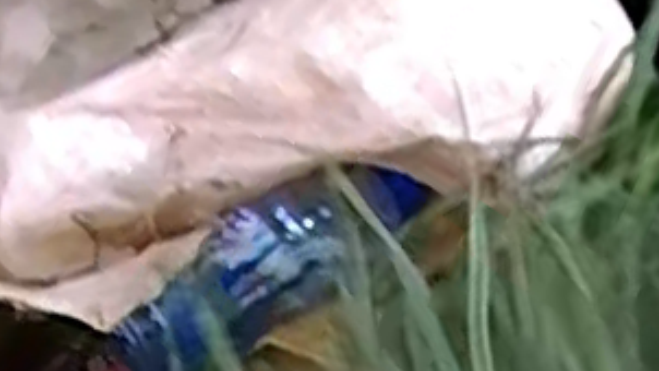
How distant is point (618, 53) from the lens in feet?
2.511

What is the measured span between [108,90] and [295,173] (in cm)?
11.8

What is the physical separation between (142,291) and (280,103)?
129 millimetres

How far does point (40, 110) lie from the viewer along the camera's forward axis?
2.401 feet

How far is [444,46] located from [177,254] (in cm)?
18.4

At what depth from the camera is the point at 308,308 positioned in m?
0.732

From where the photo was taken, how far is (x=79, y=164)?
0.736m

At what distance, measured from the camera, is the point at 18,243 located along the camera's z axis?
2.456 feet

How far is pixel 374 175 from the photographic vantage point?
75.3 centimetres

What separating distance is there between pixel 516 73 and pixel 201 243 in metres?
0.195

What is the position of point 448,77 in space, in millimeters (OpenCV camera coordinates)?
(62, -57, 686)

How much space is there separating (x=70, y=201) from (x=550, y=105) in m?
0.277

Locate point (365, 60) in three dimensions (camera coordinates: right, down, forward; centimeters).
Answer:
(1.9, -6.7, 68.6)

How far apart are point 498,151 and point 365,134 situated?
71 mm

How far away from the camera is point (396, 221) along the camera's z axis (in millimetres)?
745

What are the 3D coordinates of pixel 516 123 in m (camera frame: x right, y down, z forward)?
(0.098, -0.033, 0.695)

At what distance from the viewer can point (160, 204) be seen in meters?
0.760

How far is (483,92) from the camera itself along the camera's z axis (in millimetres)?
691
